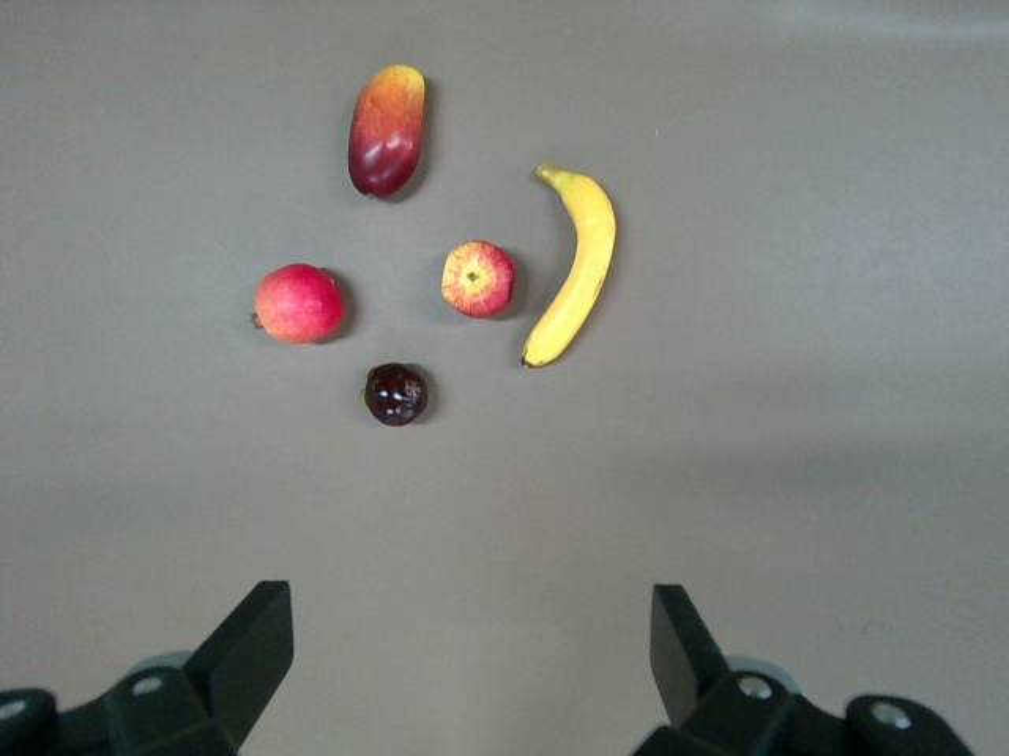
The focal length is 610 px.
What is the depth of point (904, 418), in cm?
58.1
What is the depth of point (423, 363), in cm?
61.6
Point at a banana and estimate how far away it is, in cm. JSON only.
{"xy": [587, 203], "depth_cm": 55.5}
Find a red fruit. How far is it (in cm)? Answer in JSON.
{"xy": [300, 300], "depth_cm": 55.8}
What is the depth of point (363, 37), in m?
0.592
